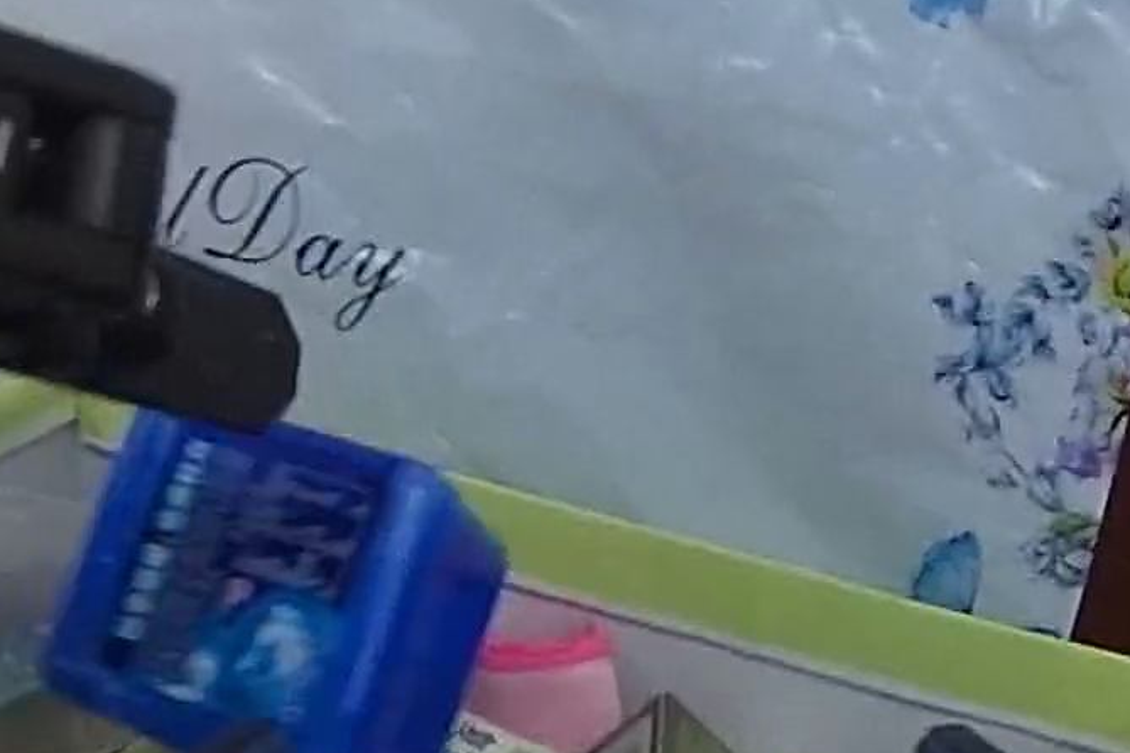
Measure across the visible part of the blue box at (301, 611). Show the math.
Actual span ≈ 6.3 cm
Opposite edges: (87, 537), (470, 670)
Span in the image = √((470 - 87)² + (670 - 537)²) = 405 px
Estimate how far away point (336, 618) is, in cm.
17.4
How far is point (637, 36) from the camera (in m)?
0.240
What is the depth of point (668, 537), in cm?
24.6
